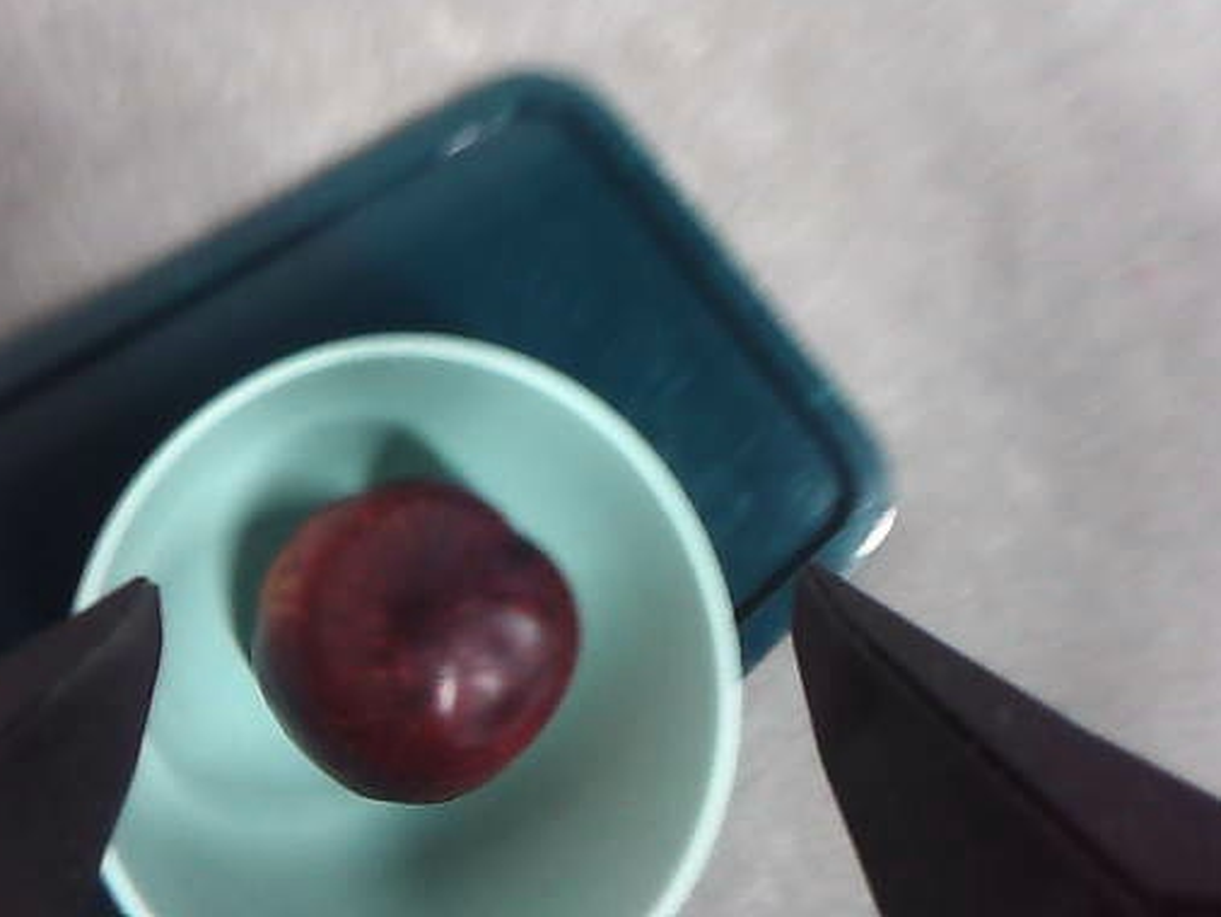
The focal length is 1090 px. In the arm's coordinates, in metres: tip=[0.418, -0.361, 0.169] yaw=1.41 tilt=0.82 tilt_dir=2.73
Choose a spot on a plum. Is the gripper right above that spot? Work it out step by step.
Plum: pixel (469, 587)
Spot straight below the gripper: (373, 687)
Error right in the image ≈ 0.016 m
Error up in the image ≈ 0.018 m
Image right, in the arm's axes = (cos(yaw), sin(yaw)) = (cos(1.41), sin(1.41)) = (0.160, 0.987)
Image up, in the arm's axes = (-sin(yaw), cos(yaw)) = (-0.987, 0.160)
Move = error right × image right + error up × image up = 0.016 × (0.160, 0.987) + 0.018 × (-0.987, 0.160) = (-0.015, 0.019) m
Goal = tip + move = (0.418, -0.361) + (-0.015, 0.019) = (0.403, -0.342) m
Length of the move = √((-0.015)² + 0.019²) = 0.024 m
Lined up (within 0.02 m)? 0.024 ≥ 0.02, so no
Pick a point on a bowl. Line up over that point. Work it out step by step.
Bowl: pixel (638, 546)
Spot straight below the gripper: (373, 687)
Error right in the image ≈ 0.056 m
Error up in the image ≈ 0.030 m
Image right, in the arm's axes = (cos(yaw), sin(yaw)) = (cos(1.41), sin(1.41)) = (0.160, 0.987)
Image up, in the arm's axes = (-sin(yaw), cos(yaw)) = (-0.987, 0.160)
Move = error right × image right + error up × image up = 0.056 × (0.160, 0.987) + 0.030 × (-0.987, 0.160) = (-0.021, 0.060) m
Goal = tip + move = (0.418, -0.361) + (-0.021, 0.060) = (0.397, -0.301) m
Length of the move = √((-0.021)² + 0.060²) = 0.064 m
Lined up to begin with (within 0.02 m)? 0.064 ≥ 0.02, so no
